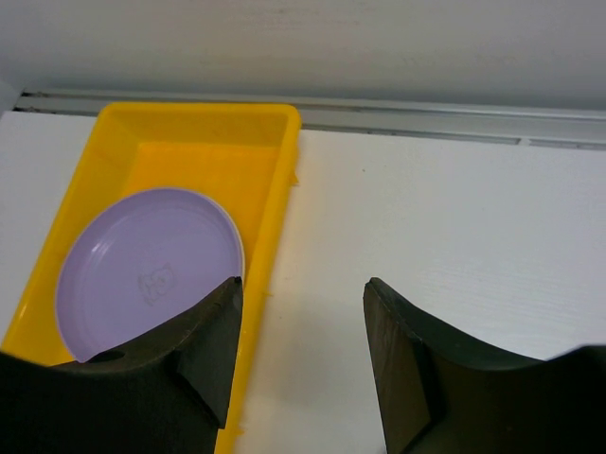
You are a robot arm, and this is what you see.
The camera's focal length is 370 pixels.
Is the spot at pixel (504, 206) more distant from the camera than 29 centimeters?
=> yes
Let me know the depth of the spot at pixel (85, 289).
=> approx. 39.0 centimeters
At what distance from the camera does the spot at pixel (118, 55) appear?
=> approx. 49.9 centimeters
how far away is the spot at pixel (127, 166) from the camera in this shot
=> approx. 46.4 centimeters
